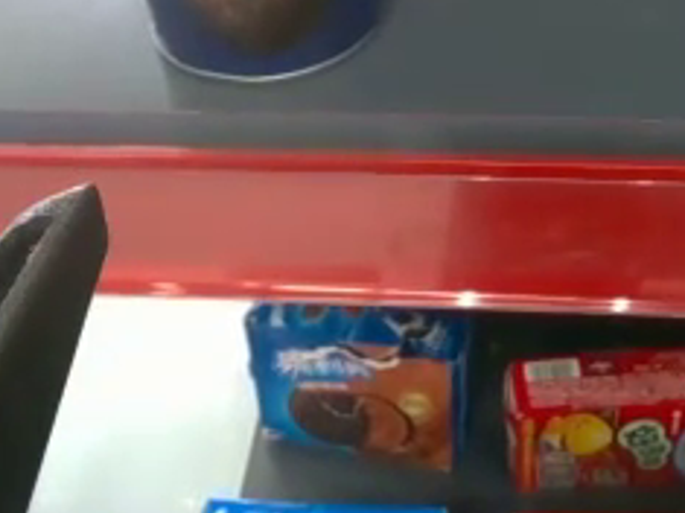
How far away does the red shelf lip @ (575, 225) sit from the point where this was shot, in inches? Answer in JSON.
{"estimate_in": 9.2}
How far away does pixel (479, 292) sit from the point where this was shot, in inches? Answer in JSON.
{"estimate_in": 9.8}
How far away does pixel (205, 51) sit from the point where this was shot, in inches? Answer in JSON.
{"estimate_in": 10.0}
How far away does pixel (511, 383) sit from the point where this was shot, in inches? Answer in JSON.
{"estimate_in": 21.5}
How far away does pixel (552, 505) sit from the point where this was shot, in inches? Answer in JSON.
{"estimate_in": 22.6}
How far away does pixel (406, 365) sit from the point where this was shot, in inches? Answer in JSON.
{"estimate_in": 22.2}
